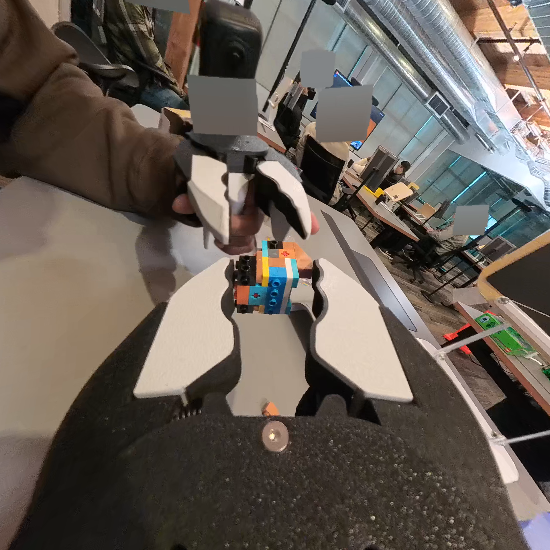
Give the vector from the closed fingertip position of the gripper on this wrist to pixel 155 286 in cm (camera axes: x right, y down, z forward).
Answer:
(-12.7, 2.1, 10.3)

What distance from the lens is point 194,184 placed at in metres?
0.158

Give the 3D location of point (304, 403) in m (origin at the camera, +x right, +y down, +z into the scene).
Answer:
(0.032, 0.135, 0.243)

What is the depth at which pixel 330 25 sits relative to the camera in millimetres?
4891

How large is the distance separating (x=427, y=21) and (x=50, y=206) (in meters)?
5.606

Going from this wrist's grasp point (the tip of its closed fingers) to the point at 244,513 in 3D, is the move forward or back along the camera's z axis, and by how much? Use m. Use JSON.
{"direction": "back", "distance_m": 0.104}

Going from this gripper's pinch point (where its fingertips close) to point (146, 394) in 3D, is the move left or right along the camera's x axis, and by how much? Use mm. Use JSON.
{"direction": "left", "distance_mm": 34}

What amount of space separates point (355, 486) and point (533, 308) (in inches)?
20.02

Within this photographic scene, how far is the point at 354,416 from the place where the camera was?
6.6cm

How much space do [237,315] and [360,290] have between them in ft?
0.653

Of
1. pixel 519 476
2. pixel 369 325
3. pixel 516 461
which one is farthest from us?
pixel 516 461

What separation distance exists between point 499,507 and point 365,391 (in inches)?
1.15

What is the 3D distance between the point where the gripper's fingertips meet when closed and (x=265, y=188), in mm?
84

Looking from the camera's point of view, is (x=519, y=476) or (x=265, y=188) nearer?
(x=265, y=188)

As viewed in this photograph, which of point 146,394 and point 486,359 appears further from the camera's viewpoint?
point 486,359

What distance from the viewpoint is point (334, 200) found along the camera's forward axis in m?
2.361

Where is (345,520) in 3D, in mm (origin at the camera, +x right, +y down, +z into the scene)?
(12, 42, 40)

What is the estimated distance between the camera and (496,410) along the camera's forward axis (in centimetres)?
154.1

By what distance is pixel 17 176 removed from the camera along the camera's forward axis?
0.257 metres

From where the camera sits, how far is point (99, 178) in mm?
269

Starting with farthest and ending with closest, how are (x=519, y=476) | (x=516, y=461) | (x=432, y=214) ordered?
(x=432, y=214), (x=516, y=461), (x=519, y=476)

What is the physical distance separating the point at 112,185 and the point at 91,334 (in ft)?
0.601

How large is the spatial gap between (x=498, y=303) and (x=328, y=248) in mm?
326

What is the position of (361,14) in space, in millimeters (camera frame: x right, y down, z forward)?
(1623, -4879, 4321)

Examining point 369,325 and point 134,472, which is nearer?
point 134,472

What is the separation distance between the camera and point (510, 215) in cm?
494.9

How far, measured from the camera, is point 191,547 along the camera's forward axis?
0.120 feet
